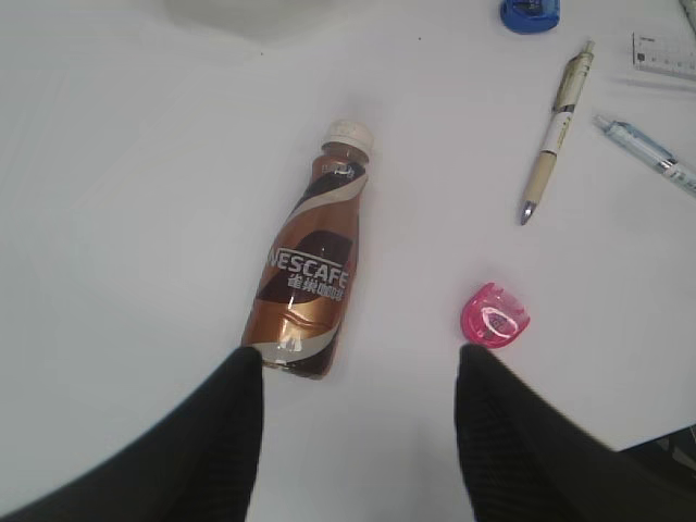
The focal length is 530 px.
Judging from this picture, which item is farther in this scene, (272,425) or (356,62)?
(356,62)

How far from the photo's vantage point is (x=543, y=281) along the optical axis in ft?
1.201

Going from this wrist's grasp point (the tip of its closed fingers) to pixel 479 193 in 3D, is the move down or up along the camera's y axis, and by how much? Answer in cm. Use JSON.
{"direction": "up", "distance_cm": 6.7}

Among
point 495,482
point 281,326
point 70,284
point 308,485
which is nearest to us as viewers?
point 495,482

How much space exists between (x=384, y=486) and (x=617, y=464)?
0.970 feet

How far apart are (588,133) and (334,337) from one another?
23.5 centimetres

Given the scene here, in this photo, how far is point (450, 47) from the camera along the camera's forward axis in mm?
398

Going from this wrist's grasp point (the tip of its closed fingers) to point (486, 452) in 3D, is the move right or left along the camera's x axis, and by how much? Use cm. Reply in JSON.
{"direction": "right", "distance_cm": 2.2}

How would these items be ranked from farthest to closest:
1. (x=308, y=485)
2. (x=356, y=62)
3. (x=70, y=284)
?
(x=356, y=62) → (x=70, y=284) → (x=308, y=485)

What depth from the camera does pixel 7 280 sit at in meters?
0.369

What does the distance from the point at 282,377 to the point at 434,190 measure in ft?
0.544

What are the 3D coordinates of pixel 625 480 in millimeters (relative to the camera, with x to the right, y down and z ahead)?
(36, 30, 69)

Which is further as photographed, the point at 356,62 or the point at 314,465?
the point at 356,62

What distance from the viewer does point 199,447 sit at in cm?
7.8

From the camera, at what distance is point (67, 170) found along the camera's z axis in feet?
1.256

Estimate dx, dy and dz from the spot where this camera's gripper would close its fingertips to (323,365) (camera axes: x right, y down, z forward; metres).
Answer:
(-0.017, 0.040, 0.192)

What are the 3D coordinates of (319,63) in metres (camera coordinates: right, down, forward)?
(-0.021, -0.133, 0.396)

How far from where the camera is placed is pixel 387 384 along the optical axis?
354 millimetres

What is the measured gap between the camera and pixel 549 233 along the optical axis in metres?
0.372

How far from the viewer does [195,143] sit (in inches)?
15.18

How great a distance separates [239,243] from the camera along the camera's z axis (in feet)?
1.220

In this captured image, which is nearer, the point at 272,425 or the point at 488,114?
the point at 272,425

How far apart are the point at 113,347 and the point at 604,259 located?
0.336 metres

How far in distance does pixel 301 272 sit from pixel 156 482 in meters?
0.241

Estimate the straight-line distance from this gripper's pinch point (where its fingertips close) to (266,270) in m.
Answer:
0.210

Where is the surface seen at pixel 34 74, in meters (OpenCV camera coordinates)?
(-0.231, -0.124, 0.397)

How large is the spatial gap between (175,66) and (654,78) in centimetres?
34.9
